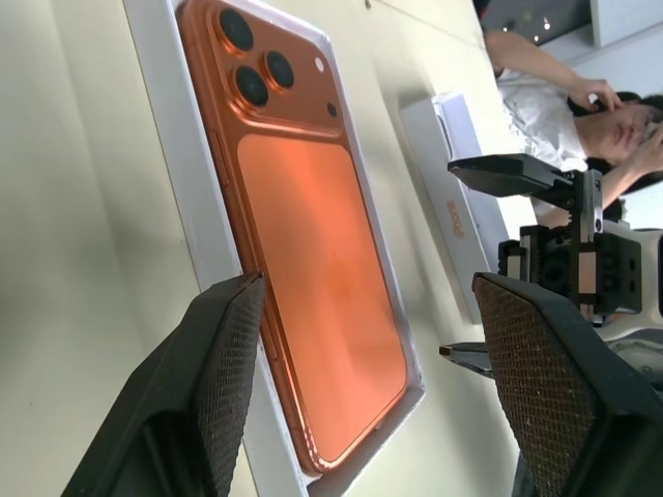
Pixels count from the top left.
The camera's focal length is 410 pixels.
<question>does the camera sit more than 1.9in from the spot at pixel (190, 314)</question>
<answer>yes</answer>
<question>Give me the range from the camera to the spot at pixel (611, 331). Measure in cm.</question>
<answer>20cm</answer>
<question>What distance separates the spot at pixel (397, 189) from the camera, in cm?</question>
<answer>30cm</answer>
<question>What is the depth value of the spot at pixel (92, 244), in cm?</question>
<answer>12cm</answer>
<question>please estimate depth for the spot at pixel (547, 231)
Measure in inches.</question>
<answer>9in</answer>
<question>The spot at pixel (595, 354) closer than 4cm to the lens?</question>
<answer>no</answer>
